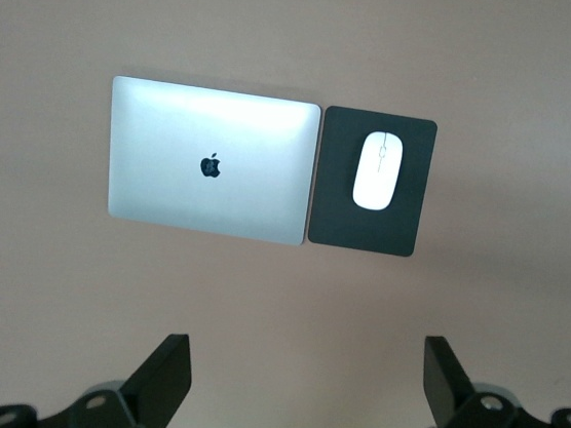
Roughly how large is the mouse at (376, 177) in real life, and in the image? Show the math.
True size ~ 11.4 cm
Edges: (369, 208), (387, 132)
Size in the image = sqrt((387 - 369)**2 + (208 - 132)**2) = 78 px
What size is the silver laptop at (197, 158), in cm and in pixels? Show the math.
True size ~ 30.7 cm
Edges: (110, 146), (311, 175)
Size in the image = sqrt((311 - 110)**2 + (175 - 146)**2) = 203 px
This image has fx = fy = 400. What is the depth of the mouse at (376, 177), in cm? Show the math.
Depth = focal length * true size / size in the image = 400 * 11.4 / 78 = 58.5 cm
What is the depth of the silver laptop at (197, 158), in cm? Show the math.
Depth = focal length * true size / size in the image = 400 * 30.7 / 203 = 60.5 cm
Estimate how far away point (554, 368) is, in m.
0.65
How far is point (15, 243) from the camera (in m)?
0.63
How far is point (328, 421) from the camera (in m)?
0.68
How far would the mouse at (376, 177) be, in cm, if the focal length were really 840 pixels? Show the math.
Depth = focal length * true size / size in the image = 840 * 11.4 / 78 = 122.8 cm
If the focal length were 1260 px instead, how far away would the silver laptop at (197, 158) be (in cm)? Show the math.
Depth = focal length * true size / size in the image = 1260 * 30.7 / 203 = 190.6 cm
